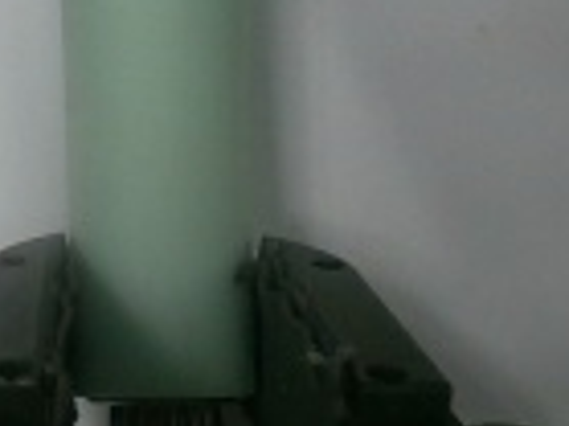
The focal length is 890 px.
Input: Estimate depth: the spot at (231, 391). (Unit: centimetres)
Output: I'd estimate 9.4 cm.
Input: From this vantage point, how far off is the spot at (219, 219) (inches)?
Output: The camera is 3.7 in from the spot at (219, 219).
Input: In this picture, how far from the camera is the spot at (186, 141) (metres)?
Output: Roughly 0.092 m.
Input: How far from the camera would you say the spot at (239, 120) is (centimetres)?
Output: About 9.5 cm.
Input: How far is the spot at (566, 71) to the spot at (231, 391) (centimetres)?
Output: I'd say 6.2 cm.
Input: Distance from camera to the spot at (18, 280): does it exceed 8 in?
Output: no
